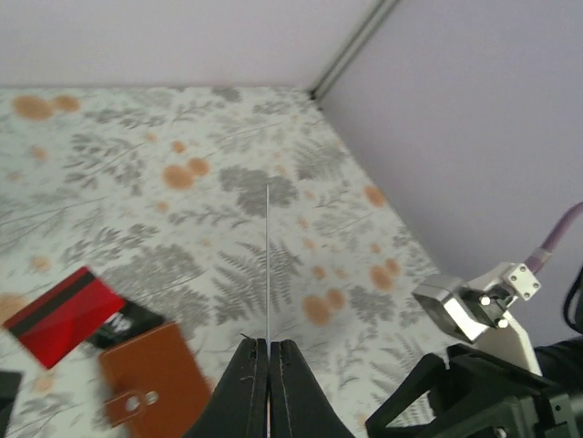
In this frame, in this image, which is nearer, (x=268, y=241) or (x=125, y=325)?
(x=125, y=325)

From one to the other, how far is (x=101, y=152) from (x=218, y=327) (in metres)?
0.241

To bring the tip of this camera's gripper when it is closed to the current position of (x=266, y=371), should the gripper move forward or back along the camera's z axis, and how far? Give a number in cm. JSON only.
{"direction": "back", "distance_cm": 1.7}

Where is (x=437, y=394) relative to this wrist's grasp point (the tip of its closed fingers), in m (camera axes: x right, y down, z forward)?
(0.112, 0.094, 0.201)

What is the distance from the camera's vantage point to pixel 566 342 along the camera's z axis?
296mm

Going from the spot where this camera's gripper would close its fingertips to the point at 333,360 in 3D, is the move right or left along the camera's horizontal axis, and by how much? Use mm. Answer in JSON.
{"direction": "right", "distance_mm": 54}

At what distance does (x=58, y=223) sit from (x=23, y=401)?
0.163m

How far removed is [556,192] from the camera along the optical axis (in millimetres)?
629

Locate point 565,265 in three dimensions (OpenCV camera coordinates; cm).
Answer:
(42.5, 7.3, 64.3)

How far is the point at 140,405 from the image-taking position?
30.4cm

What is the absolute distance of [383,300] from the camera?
571mm

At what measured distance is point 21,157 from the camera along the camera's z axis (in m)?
0.385

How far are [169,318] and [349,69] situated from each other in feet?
2.035

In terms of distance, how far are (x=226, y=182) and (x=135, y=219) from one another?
0.145 meters

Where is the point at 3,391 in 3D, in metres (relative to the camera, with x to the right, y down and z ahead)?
(-0.216, 0.129, 0.277)

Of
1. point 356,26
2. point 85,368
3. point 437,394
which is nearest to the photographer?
point 437,394

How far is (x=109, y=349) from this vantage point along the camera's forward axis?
1.073 feet

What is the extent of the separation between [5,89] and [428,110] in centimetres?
64.3

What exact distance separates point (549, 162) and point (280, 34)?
462 mm

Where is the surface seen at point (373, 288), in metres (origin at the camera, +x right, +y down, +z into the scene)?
(0.115, 0.099, 0.573)

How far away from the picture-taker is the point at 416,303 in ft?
1.994

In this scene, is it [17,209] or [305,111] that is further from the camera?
[305,111]

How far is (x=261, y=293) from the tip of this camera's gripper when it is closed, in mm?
371

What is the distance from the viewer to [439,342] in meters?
0.587

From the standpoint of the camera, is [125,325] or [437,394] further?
[125,325]

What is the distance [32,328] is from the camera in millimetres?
309

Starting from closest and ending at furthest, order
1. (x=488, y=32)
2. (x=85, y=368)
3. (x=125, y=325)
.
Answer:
(x=85, y=368), (x=125, y=325), (x=488, y=32)
